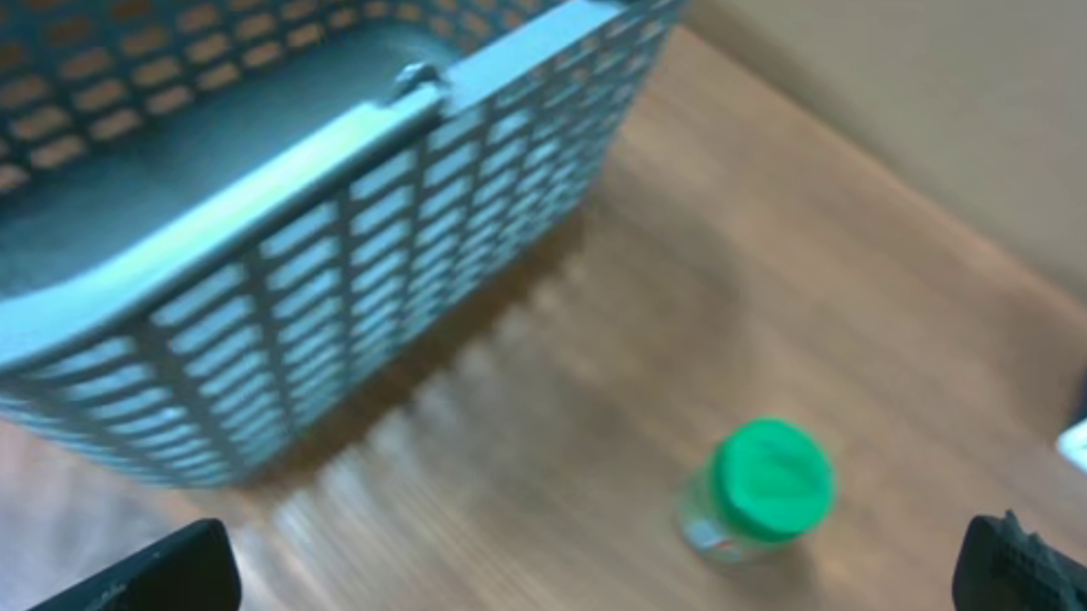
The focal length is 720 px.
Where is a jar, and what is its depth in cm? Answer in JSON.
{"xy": [758, 499], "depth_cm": 38.8}
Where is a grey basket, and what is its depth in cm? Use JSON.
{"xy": [255, 114], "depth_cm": 51.8}
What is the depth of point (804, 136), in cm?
68.1
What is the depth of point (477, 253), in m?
0.408
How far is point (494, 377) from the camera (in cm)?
47.9
